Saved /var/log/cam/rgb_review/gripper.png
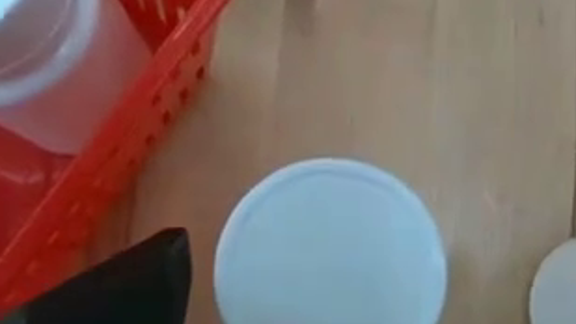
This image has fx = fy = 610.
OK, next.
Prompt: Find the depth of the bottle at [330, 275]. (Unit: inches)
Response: About 3.6 inches.

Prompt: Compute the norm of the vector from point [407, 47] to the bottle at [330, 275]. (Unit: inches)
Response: About 3.8 inches.

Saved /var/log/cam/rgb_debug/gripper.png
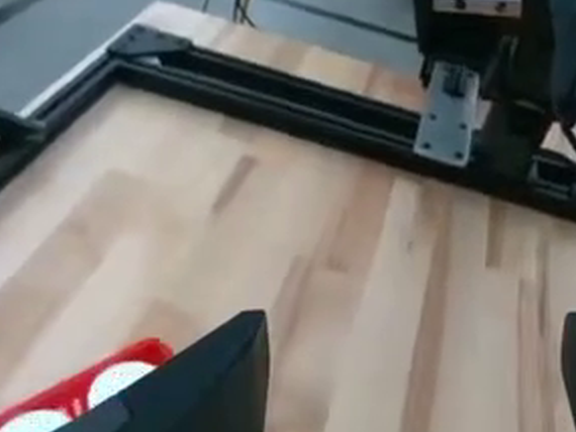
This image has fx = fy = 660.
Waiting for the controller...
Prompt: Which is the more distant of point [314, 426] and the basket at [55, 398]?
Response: Point [314, 426].

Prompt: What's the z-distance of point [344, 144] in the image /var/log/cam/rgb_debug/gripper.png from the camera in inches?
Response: About 23.5 inches.

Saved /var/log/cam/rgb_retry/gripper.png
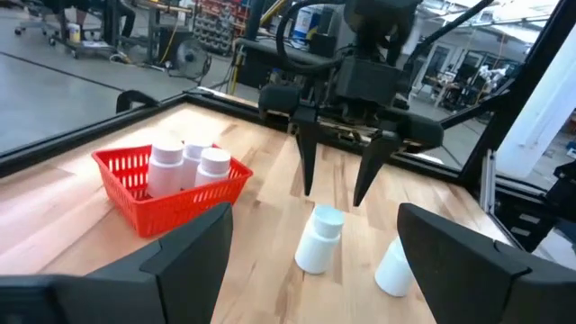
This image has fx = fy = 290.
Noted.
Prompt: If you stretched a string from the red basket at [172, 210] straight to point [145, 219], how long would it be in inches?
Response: About 1.1 inches.

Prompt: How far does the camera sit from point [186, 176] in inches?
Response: About 15.1 inches.

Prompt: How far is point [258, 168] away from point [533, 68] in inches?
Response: About 23.6 inches.

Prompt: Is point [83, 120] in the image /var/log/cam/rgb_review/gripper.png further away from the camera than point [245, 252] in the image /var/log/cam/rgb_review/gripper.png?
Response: Yes.

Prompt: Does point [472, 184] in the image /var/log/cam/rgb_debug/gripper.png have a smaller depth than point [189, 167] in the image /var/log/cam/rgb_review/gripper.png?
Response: No.

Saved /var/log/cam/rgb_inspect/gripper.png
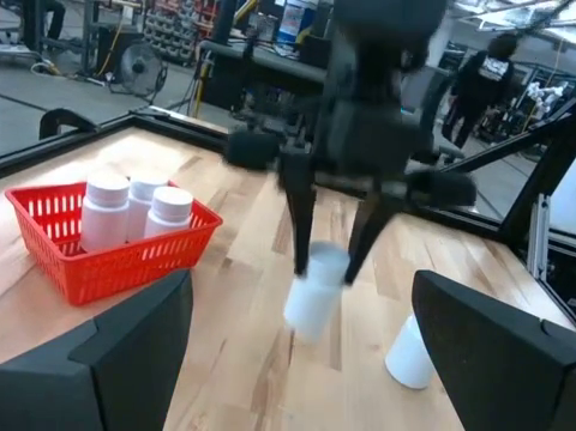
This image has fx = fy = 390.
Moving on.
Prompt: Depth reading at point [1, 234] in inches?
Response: About 13.4 inches.

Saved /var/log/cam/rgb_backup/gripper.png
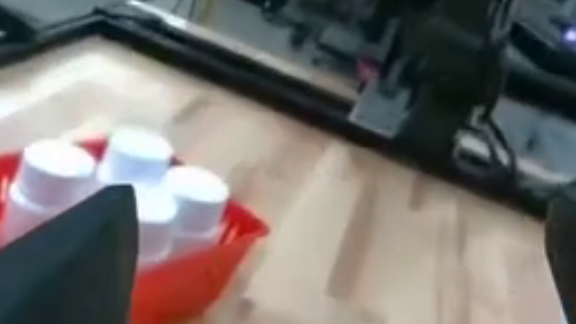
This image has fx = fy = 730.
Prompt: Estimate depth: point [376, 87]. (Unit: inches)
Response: About 32.1 inches.

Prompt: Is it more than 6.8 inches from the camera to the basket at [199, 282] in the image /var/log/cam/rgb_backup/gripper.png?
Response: Yes.

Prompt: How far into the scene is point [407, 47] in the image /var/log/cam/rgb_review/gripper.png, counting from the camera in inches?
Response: About 6.7 inches.

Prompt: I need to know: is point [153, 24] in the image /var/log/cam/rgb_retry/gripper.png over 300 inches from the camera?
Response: No.

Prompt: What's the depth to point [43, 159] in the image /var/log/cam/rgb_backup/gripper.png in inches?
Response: About 13.8 inches.

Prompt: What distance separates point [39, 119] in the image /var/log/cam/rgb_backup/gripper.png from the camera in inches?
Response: About 21.4 inches.

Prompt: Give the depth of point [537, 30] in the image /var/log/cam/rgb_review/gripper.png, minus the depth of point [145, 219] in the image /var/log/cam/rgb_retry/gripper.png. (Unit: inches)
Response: -4.7 inches.

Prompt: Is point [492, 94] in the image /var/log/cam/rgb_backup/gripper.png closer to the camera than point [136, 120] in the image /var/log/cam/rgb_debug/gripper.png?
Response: No.

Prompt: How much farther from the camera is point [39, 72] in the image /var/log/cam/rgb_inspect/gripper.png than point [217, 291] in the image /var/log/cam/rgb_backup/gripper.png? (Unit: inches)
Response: 131.9 inches.

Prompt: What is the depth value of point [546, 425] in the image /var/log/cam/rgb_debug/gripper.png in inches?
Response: About 16.0 inches.

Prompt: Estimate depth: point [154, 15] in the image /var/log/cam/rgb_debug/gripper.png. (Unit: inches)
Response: About 28.9 inches.

